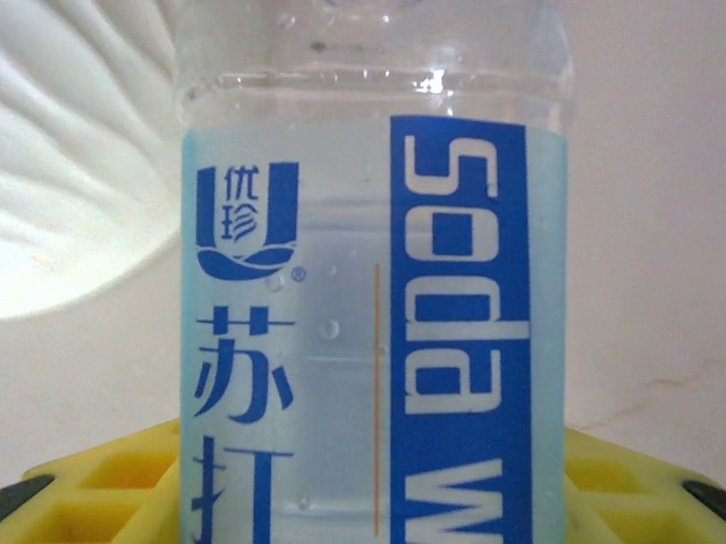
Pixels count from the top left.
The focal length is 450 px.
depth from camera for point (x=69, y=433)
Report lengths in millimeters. 159 millimeters
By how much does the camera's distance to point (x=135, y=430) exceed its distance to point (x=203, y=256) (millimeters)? 105 millimeters
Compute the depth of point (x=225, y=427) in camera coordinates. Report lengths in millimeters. 52 millimeters
